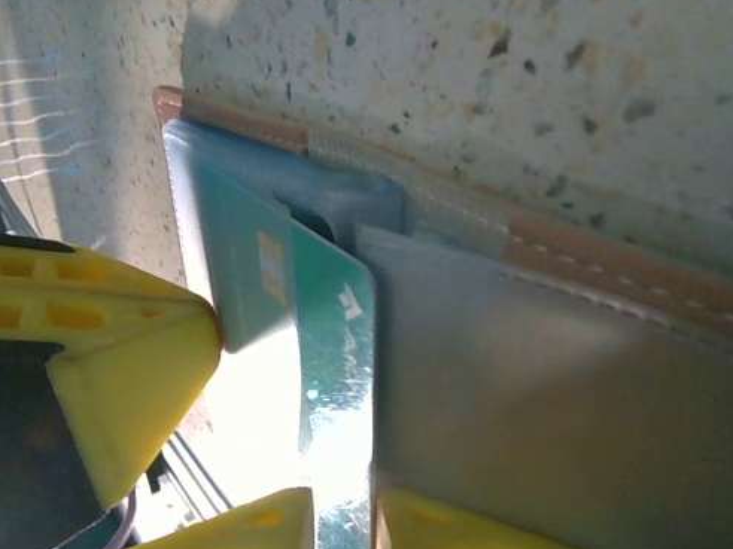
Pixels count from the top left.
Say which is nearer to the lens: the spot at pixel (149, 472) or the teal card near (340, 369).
The teal card near (340, 369)
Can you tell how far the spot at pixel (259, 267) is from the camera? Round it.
10cm
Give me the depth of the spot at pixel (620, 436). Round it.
6cm
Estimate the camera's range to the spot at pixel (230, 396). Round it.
15cm
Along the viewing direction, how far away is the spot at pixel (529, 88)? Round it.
6cm
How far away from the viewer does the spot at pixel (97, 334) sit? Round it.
10cm
